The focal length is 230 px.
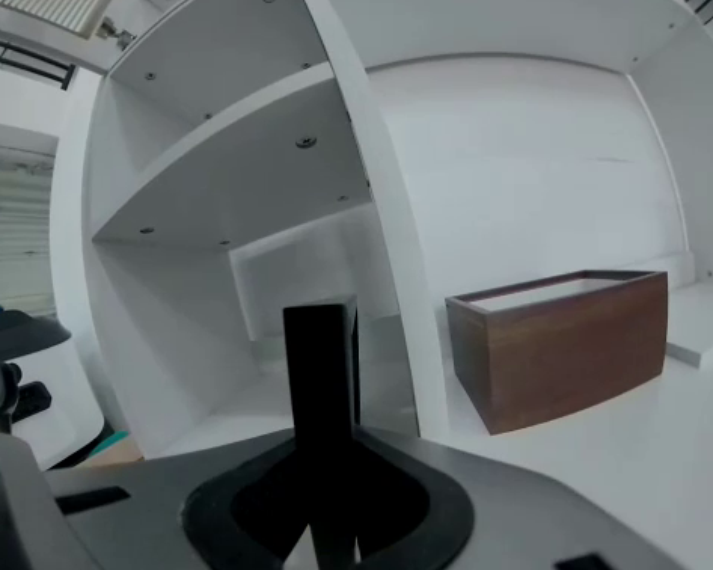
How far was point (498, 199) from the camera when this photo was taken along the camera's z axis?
312 mm

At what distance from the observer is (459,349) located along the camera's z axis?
0.232 metres

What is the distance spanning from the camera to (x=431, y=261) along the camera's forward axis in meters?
0.328

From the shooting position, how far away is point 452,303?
232mm

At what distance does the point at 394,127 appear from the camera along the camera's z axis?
331 millimetres

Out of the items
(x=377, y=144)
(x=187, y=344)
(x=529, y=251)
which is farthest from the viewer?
(x=529, y=251)

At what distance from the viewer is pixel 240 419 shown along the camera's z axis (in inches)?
8.76

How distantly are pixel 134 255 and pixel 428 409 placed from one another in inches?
12.06

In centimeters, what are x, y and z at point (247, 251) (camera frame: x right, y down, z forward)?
(-19.1, -6.4, 37.9)

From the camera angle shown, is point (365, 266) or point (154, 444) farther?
point (365, 266)

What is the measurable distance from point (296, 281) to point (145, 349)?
23.6 cm

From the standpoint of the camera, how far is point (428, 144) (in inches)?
12.78

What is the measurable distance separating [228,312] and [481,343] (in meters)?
0.335

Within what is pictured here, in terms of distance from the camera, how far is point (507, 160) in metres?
0.307

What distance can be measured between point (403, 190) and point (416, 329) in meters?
0.061

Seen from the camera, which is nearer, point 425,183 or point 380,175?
point 380,175

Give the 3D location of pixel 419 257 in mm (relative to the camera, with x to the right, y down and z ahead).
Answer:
(27, -12, 97)

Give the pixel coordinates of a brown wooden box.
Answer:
[559, 347]
